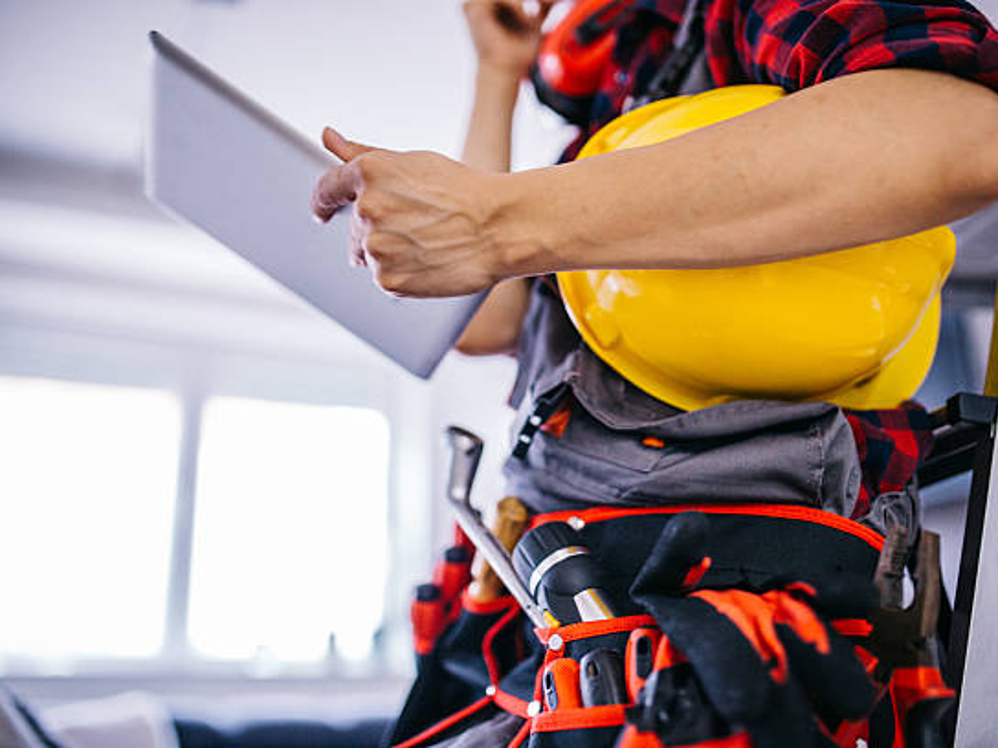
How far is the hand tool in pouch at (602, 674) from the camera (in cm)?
45.4
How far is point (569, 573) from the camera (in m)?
0.523
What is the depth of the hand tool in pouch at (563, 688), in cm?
47.2
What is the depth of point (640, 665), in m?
0.428
